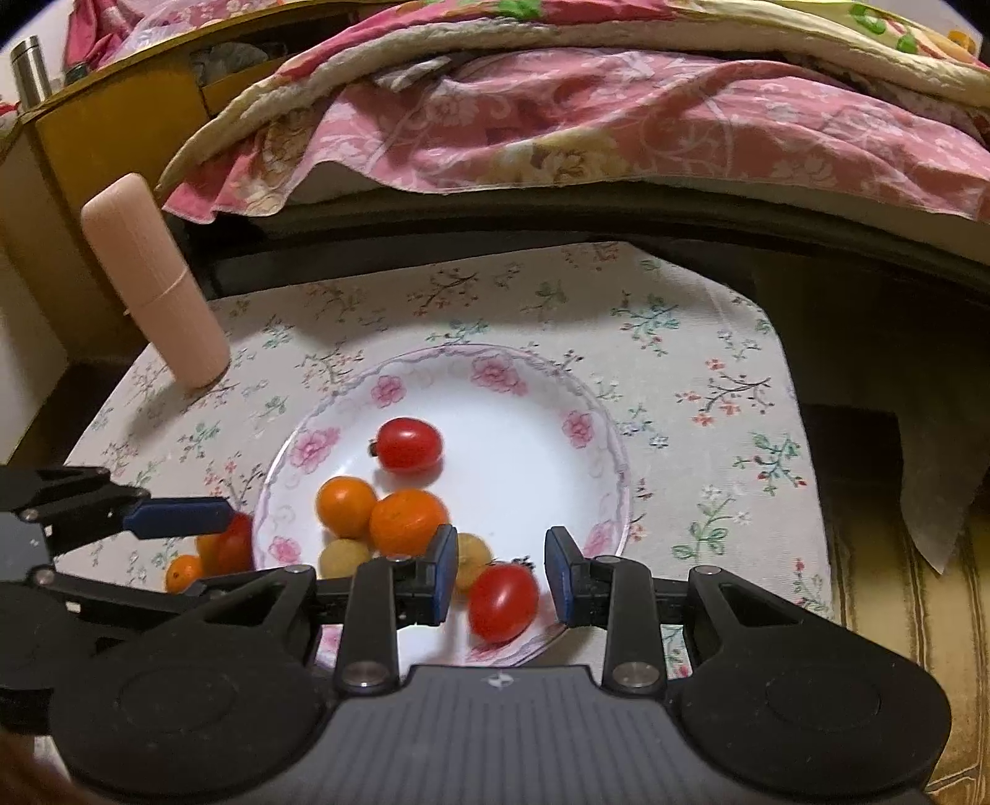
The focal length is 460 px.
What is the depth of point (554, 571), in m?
0.116
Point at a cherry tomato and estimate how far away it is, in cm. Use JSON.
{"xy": [407, 445], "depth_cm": 23.1}
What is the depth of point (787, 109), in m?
0.208
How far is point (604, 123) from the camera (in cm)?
23.0
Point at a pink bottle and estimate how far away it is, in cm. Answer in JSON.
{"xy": [125, 230], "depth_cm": 22.2}
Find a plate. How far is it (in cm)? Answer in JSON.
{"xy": [534, 454], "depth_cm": 23.9}
